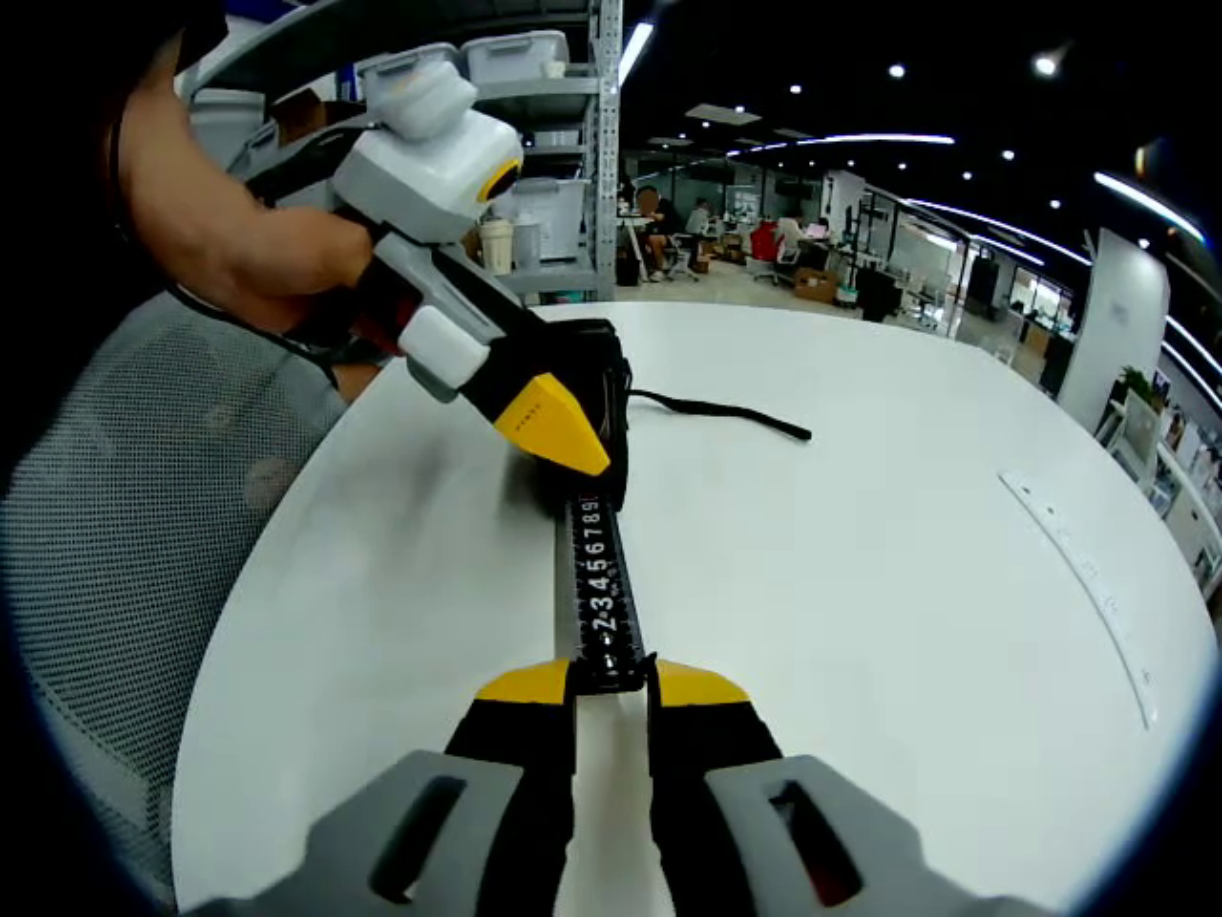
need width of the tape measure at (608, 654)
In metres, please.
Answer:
0.022 m, roughly.
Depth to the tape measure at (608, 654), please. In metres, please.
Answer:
Roughly 0.121 m.
